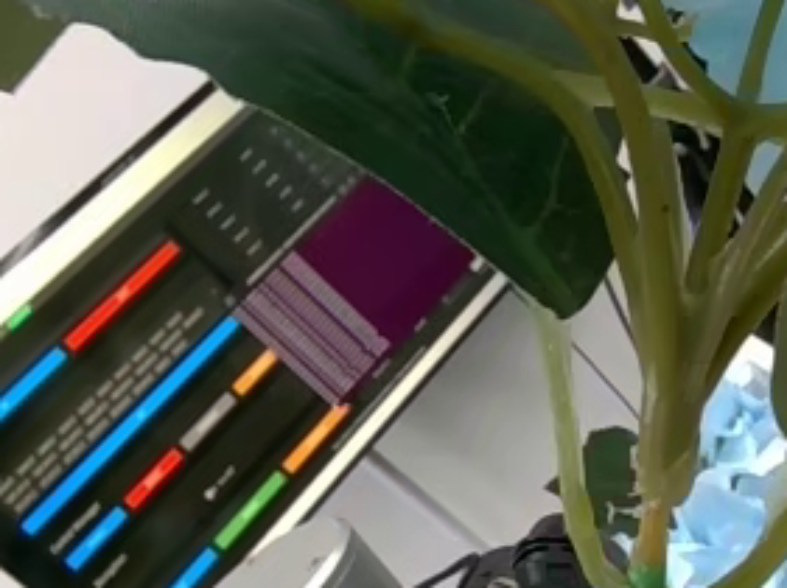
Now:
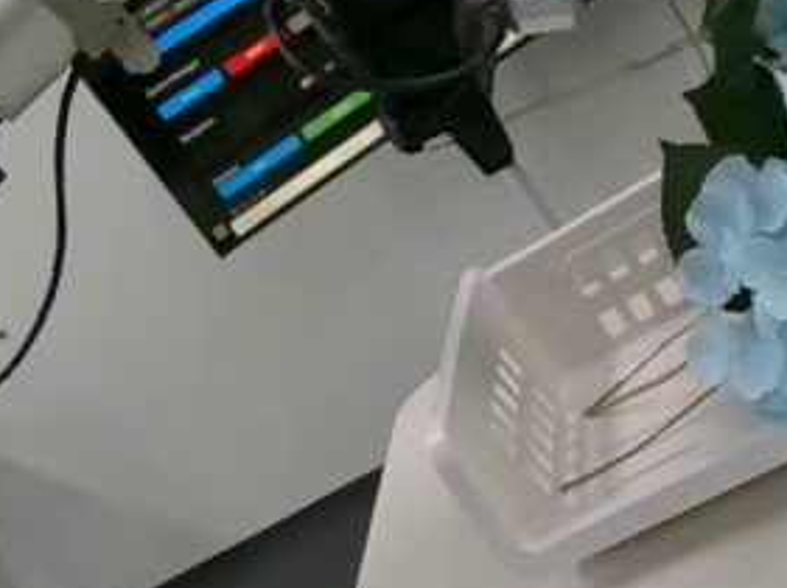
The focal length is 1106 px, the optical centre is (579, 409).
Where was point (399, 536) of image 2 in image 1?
out of view
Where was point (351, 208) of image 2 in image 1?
out of view
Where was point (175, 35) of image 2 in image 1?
[70, 485]
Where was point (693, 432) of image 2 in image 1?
out of view
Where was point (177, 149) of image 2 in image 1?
out of view
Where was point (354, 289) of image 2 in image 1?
out of view
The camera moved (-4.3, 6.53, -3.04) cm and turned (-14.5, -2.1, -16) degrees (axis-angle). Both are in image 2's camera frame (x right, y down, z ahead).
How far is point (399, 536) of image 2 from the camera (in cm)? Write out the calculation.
Match in image 1: out of view, so can't triangulate
Depth by eye ~ 84.6 cm
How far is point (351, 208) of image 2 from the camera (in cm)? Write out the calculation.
Match in image 1: out of view, so can't triangulate
Depth by eye ~ 251.0 cm
